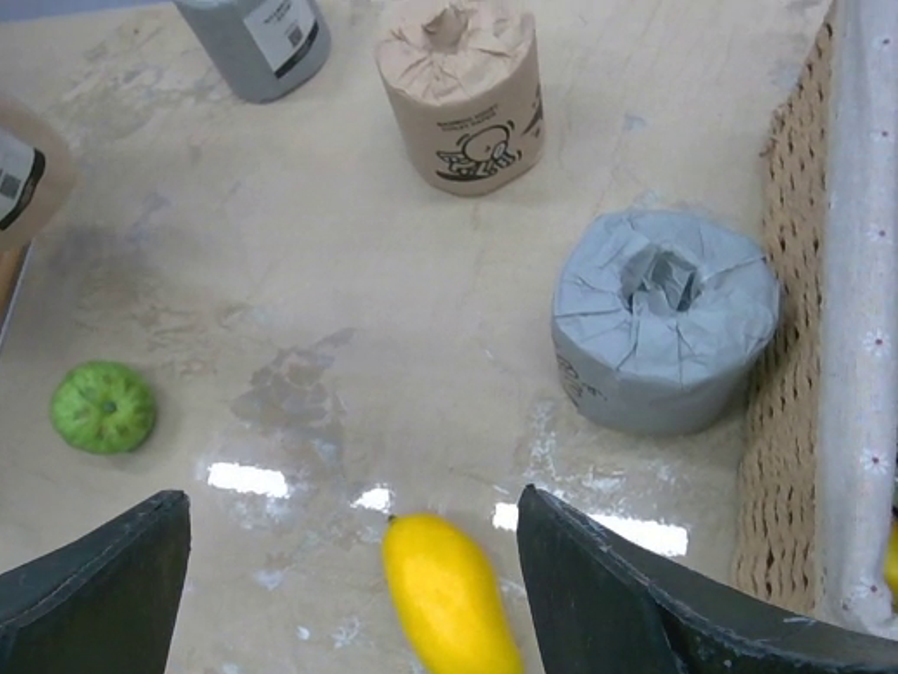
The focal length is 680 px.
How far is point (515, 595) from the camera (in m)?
0.440
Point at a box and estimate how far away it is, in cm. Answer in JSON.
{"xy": [803, 255], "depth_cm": 36.4}
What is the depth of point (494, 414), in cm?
48.0
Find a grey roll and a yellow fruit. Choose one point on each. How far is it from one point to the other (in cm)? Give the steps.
Grey roll: at (664, 316), depth ≈ 34.7 cm
Yellow fruit: at (448, 602), depth ≈ 39.8 cm
Offset across the image ≈ 19.1 cm
Depth offset = 39.8 - 34.7 = 5.1 cm
Total distance = sqrt(offset across the image^2 + depth offset^2) = sqrt(19.1^2 + 5.1^2) = 19.8 cm
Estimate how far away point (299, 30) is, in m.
0.577
